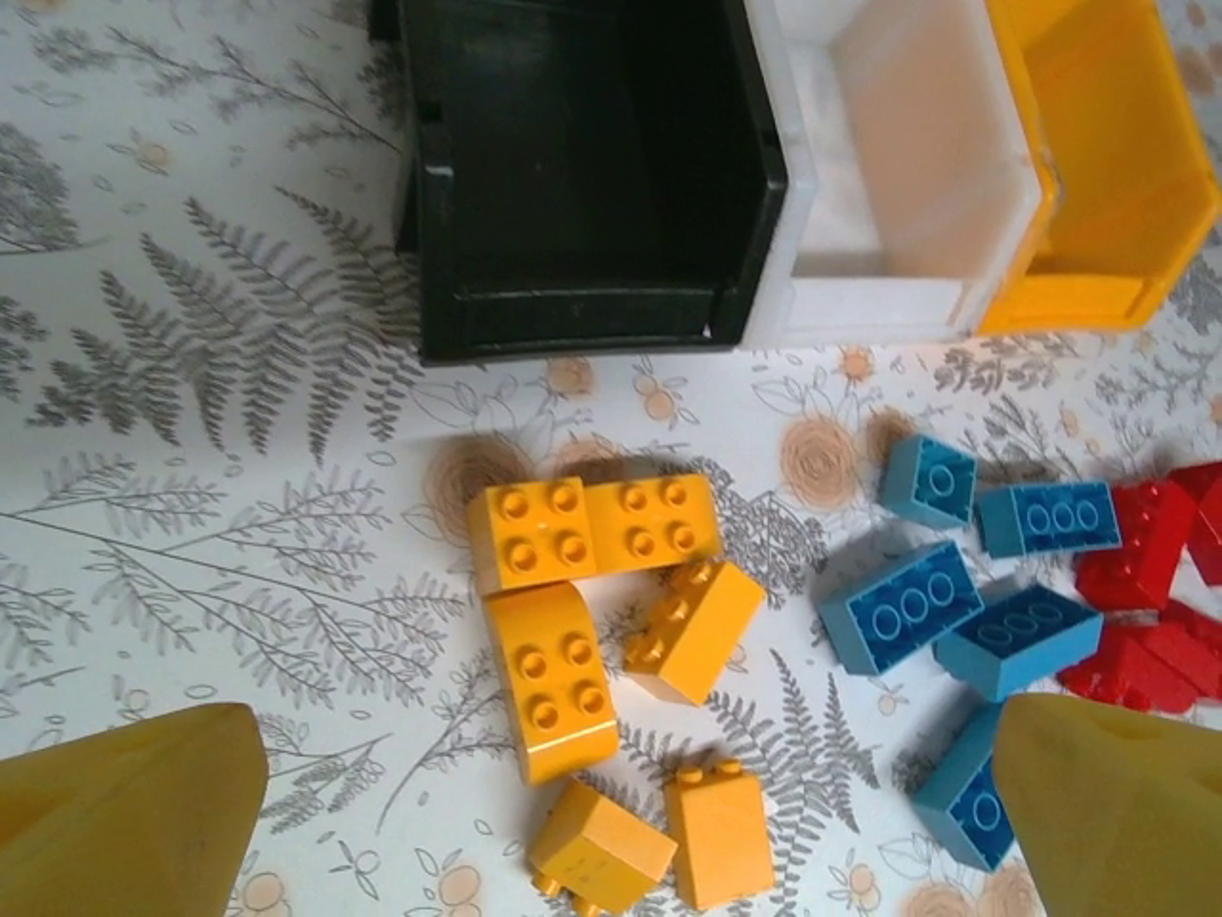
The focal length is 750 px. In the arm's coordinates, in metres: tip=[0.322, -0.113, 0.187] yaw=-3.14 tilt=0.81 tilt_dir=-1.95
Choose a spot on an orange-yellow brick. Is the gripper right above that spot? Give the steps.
Orange-yellow brick: pixel (562, 715)
Spot straight below the gripper: (444, 699)
Gap right in the picture ~ 0.036 m
Gap up in the picture ~ -0.005 m
Picture right, in the arm's axes = (cos(yaw), sin(yaw)) = (cos(-3.14), sin(-3.14)) = (-1.000, -0.002)
Picture up, in the arm's axes = (-sin(yaw), cos(yaw)) = (0.002, -1.000)
Move = gap right * picture right + gap up * picture up = 0.036 * (-1.000, -0.002) + (-0.005) * (0.002, -1.000) = (-0.036, 0.005) m
New position = tip + move = (0.322, -0.113) + (-0.036, 0.005) = (0.286, -0.108) m
Distance to move = sqrt((-0.036)**2 + 0.005**2) = 0.036 m
Lined up (within 0.02 m)? 0.036 >= 0.02, so no
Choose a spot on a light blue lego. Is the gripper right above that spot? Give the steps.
Light blue lego: pixel (1037, 631)
Spot straight below the gripper: (444, 699)
Gap right in the picture ~ 0.239 m
Gap up in the picture ~ 0.024 m
Picture right, in the arm's axes = (cos(yaw), sin(yaw)) = (cos(-3.14), sin(-3.14)) = (-1.000, -0.002)
Picture up, in the arm's axes = (-sin(yaw), cos(yaw)) = (0.002, -1.000)
Move = gap right * picture right + gap up * picture up = 0.239 * (-1.000, -0.002) + 0.024 * (0.002, -1.000) = (-0.239, -0.024) m
New position = tip + move = (0.322, -0.113) + (-0.239, -0.024) = (0.083, -0.137) m
Distance to move = sqrt((-0.239)**2 + (-0.024)**2) = 0.240 m
Lined up (within 0.02 m)? 0.240 >= 0.02, so no
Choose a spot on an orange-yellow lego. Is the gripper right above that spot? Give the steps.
Orange-yellow lego: pixel (697, 625)
Spot straight below the gripper: (444, 699)
Gap right in the picture ~ 0.079 m
Gap up in the picture ~ 0.024 m
Picture right, in the arm's axes = (cos(yaw), sin(yaw)) = (cos(-3.14), sin(-3.14)) = (-1.000, -0.002)
Picture up, in the arm's axes = (-sin(yaw), cos(yaw)) = (0.002, -1.000)
Move = gap right * picture right + gap up * picture up = 0.079 * (-1.000, -0.002) + 0.024 * (0.002, -1.000) = (-0.079, -0.024) m
New position = tip + move = (0.322, -0.113) + (-0.079, -0.024) = (0.243, -0.137) m
Distance to move = sqrt((-0.079)**2 + (-0.024)**2) = 0.083 m
Lined up (within 0.02 m)? 0.083 >= 0.02, so no
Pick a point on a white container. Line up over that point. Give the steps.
White container: pixel (905, 239)
Spot straight below the gripper: (444, 699)
Gap right in the picture ~ 0.197 m
Gap up in the picture ~ 0.202 m
Picture right, in the arm's axes = (cos(yaw), sin(yaw)) = (cos(-3.14), sin(-3.14)) = (-1.000, -0.002)
Picture up, in the arm's axes = (-sin(yaw), cos(yaw)) = (0.002, -1.000)
Move = gap right * picture right + gap up * picture up = 0.197 * (-1.000, -0.002) + 0.202 * (0.002, -1.000) = (-0.197, -0.202) m
New position = tip + move = (0.322, -0.113) + (-0.197, -0.202) = (0.125, -0.315) m
Distance to move = sqrt((-0.197)**2 + (-0.202)**2) = 0.282 m
Lined up before the move (within 0.02 m)? 0.282 >= 0.02, so no
